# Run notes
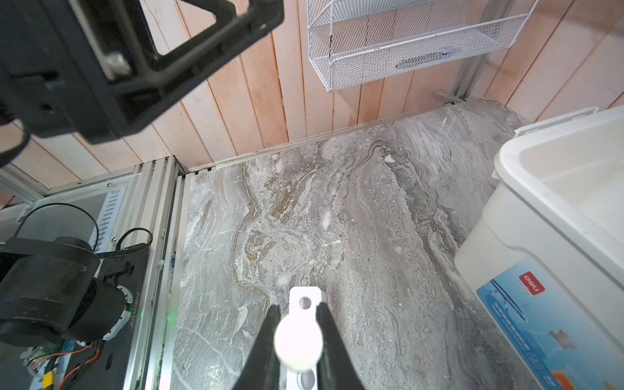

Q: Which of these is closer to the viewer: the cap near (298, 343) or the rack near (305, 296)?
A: That would be the cap.
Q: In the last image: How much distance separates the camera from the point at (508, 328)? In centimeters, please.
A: Around 22.2 cm.
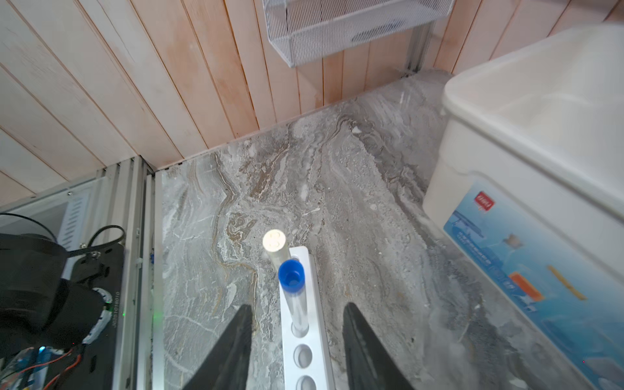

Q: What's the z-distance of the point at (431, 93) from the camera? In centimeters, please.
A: About 49.2 cm from the camera.
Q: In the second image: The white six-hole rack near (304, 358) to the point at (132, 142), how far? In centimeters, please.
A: I get 51.2 cm.
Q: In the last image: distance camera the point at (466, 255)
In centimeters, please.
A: Looks like 26.3 cm.
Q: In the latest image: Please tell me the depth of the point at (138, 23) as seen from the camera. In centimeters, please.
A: Depth: 35.7 cm.
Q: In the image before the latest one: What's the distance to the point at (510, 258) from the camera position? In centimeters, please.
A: Roughly 19.8 cm from the viewpoint.
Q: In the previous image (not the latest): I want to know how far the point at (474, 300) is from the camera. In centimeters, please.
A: Somewhere near 26.6 cm.
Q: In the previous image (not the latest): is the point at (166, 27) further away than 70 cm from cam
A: no
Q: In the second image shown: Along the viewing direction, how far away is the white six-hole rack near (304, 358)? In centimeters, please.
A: About 19.8 cm from the camera.
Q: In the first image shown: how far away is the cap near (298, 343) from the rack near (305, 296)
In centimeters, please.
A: I get 19.1 cm.
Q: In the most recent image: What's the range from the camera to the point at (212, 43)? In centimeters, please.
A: About 41.2 cm from the camera.
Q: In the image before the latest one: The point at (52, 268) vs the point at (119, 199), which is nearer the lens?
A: The point at (52, 268) is nearer the lens.
